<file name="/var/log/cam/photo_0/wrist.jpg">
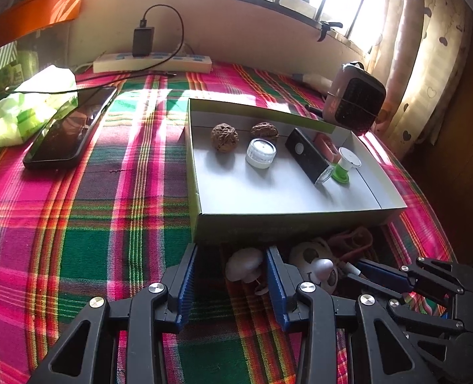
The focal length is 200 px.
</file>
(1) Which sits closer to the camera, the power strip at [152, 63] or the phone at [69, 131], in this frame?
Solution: The phone.
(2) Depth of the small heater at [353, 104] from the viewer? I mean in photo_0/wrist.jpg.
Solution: 30.4 cm.
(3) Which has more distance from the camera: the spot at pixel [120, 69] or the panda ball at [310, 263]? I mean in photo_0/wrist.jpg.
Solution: The spot at pixel [120, 69].
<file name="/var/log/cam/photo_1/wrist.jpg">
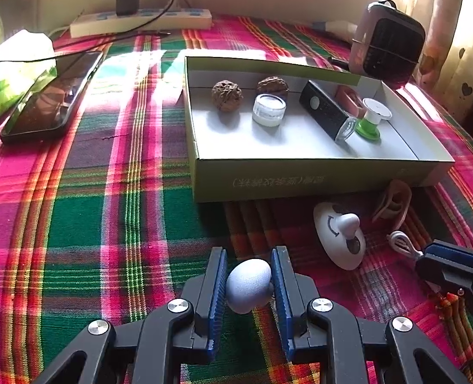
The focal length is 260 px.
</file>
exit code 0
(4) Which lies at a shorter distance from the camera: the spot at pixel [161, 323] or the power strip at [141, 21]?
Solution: The spot at pixel [161, 323].
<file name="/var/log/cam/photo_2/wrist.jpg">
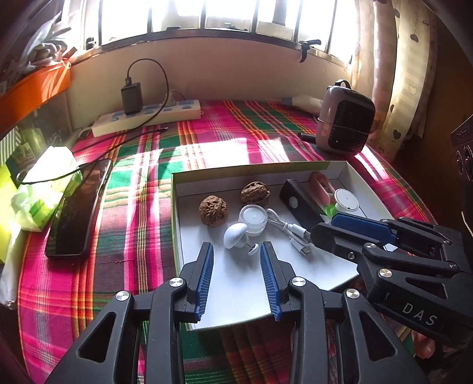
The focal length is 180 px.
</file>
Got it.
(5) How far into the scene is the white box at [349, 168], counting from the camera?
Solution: 22.8 cm.
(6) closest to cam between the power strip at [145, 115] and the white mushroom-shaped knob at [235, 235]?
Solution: The white mushroom-shaped knob.
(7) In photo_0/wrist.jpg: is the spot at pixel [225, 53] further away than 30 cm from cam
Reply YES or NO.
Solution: YES.
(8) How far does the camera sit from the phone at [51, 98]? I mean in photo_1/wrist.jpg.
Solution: 21.1 cm.
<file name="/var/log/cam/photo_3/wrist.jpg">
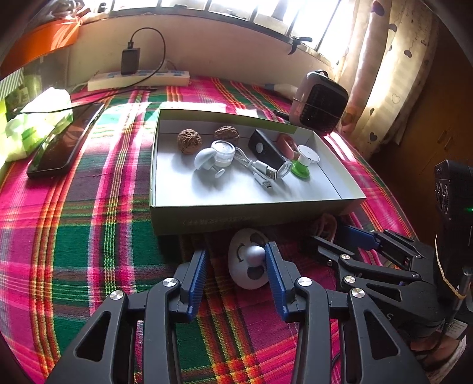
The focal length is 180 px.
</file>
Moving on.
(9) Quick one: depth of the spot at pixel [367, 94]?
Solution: 38.4 cm.
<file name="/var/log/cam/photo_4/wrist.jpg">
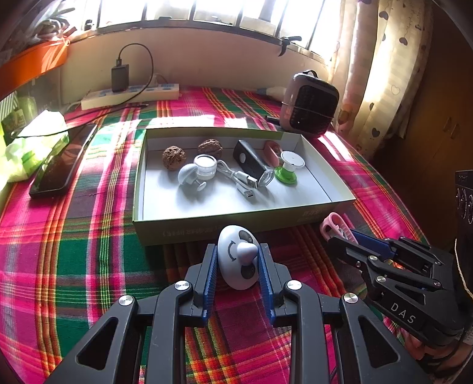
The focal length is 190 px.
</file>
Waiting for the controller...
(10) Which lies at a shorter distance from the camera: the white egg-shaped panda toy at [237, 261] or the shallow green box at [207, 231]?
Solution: The white egg-shaped panda toy.
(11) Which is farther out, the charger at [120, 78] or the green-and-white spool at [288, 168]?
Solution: The charger.
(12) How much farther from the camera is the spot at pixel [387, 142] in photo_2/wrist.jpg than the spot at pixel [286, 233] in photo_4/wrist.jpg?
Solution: 46.0 cm.
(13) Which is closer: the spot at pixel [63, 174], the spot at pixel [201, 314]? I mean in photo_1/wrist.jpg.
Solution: The spot at pixel [201, 314].
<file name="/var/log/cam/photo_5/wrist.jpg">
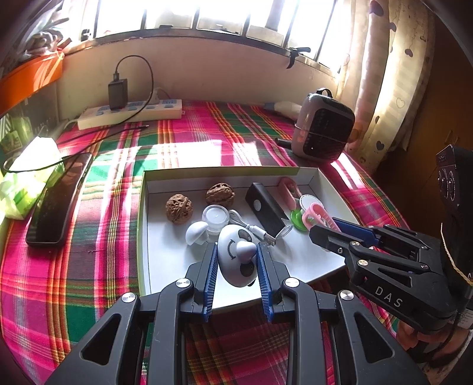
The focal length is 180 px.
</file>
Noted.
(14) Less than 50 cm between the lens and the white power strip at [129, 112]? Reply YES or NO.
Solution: YES.
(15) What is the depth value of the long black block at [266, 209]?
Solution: 19.4 cm.
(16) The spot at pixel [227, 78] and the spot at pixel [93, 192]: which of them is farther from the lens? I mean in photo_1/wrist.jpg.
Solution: The spot at pixel [227, 78].
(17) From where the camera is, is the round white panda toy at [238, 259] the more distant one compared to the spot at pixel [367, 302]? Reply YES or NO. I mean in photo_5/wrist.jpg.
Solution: NO.
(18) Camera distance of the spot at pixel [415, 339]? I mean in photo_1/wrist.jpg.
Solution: 5.5 cm.
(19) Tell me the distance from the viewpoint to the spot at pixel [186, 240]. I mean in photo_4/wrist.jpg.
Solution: 15.1 cm.
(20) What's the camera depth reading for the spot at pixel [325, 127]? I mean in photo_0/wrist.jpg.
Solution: 25.7 cm.
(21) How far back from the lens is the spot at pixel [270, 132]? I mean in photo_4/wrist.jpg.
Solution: 27.3 cm.
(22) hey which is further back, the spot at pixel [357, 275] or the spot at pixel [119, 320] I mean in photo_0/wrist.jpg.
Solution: The spot at pixel [357, 275].
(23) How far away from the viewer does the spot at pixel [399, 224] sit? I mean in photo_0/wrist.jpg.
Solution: 21.8 cm.
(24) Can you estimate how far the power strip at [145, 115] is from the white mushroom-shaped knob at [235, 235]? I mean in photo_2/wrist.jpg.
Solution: 32.6 cm.
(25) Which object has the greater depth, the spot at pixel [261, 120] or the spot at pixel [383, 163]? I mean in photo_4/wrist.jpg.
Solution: The spot at pixel [383, 163].
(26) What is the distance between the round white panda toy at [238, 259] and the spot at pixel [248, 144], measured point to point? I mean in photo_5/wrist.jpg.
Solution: 26.3 cm.
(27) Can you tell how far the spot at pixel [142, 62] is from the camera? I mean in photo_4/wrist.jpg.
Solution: 38.9 cm.
